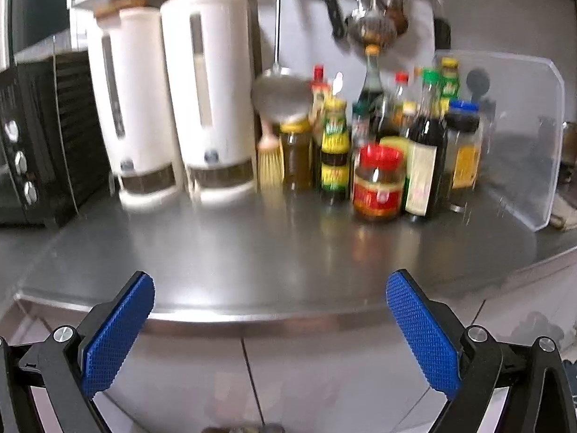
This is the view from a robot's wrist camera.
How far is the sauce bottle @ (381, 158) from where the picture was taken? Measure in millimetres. 397
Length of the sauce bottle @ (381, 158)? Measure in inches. 4.7
